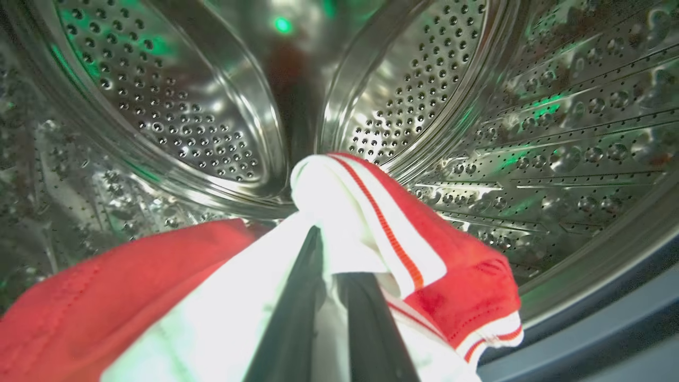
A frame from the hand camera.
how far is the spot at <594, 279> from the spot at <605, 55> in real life Between the spot at <605, 55> and the spot at <594, 279>, the distance is 20.4 cm.
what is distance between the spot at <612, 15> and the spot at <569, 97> Between the spot at <612, 15> and the spot at <569, 97>, the distance is 7.1 cm.
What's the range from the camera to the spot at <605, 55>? The spot at <605, 55> appears at a camera distance of 20.8 cm.
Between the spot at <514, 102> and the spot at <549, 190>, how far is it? The real-world distance between the spot at <549, 190> and the spot at <514, 102> is approximately 10.4 cm.
